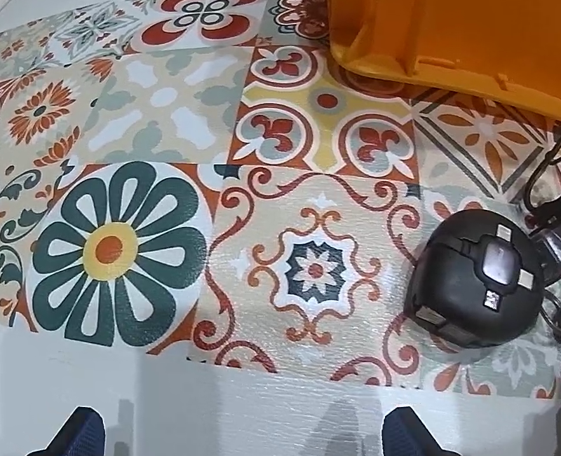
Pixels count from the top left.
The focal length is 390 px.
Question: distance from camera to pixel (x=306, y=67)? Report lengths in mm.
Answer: 221 millimeters

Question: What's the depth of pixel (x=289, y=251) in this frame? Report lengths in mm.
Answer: 163 millimeters

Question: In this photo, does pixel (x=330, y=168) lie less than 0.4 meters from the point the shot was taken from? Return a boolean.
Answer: True

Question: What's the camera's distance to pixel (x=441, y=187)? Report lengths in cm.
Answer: 18 centimeters

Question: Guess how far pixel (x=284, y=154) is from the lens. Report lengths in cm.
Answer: 19 centimeters

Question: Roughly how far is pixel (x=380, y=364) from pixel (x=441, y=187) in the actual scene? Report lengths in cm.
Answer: 9 centimeters

